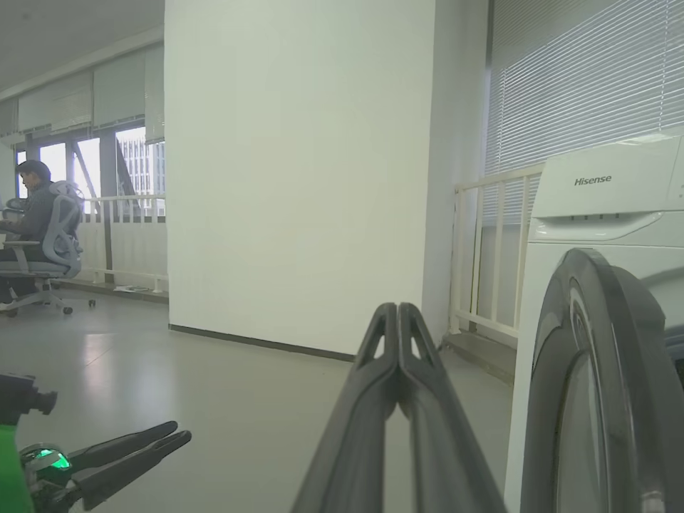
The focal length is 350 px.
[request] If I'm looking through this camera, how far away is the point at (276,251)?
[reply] approx. 2.20 metres
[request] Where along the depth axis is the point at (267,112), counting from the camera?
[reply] approx. 2.17 metres
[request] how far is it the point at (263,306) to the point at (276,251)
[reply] approx. 0.36 metres
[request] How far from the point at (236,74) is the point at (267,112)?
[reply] approx. 0.30 metres
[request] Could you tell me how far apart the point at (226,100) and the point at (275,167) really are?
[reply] approx. 0.53 metres
